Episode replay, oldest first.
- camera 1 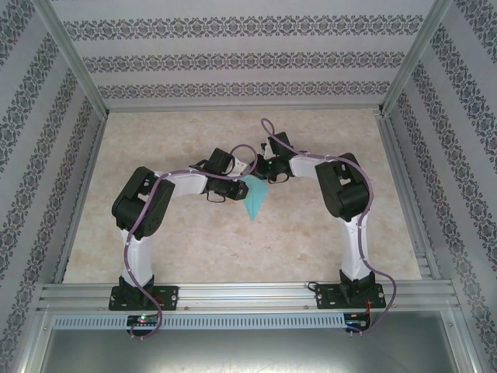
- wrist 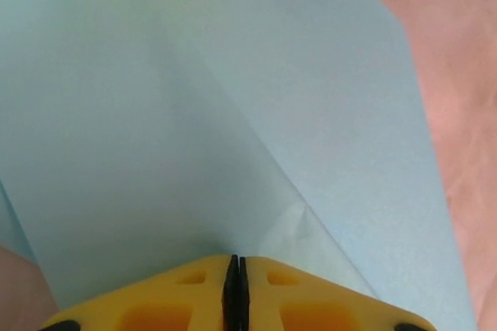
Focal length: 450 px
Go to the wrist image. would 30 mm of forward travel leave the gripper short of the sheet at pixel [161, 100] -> no
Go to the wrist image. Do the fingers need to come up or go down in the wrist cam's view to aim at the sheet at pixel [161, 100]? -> up
